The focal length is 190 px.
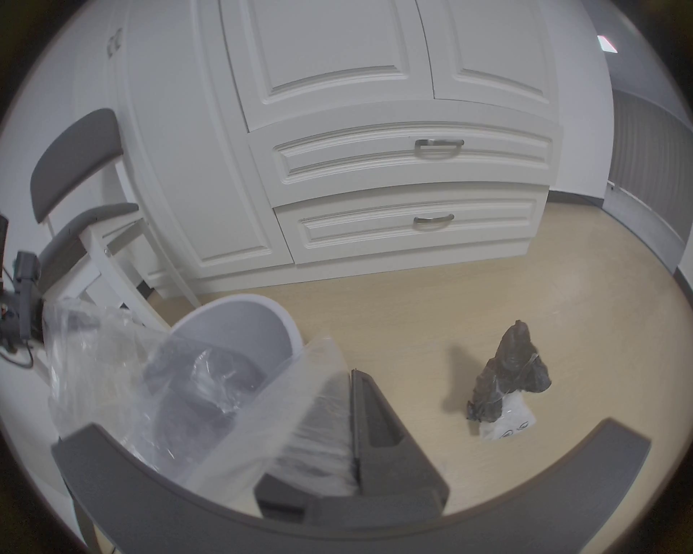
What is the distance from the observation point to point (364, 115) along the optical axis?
0.957 ft

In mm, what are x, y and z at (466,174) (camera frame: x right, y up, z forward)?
(274, 235, 349)

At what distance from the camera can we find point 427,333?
39.2 centimetres

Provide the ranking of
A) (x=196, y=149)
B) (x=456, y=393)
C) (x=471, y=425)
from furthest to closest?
(x=196, y=149), (x=456, y=393), (x=471, y=425)

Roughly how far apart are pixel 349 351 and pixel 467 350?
255 mm

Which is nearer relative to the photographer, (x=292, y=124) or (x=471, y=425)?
(x=471, y=425)

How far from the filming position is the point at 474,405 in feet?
0.672

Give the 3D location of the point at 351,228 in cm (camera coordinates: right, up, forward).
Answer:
(1.3, 12.6, 46.7)

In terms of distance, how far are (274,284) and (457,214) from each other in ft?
1.945

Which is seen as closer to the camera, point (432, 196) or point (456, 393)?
point (456, 393)

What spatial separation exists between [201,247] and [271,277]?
25.7 centimetres

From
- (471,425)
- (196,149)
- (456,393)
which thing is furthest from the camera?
(196,149)

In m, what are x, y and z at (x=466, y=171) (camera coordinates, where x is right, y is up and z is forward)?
(0.272, 0.240, 0.344)

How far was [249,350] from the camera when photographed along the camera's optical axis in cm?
24.0

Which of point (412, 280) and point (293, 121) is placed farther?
point (412, 280)

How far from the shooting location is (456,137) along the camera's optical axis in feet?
0.985

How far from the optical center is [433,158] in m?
0.335

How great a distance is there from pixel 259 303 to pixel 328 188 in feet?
0.984

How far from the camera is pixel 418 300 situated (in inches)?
18.42

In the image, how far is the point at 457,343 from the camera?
1.166 feet

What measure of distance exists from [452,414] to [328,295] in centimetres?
41.6

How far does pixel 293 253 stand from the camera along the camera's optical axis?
0.519 meters

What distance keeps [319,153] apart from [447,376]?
0.513 meters
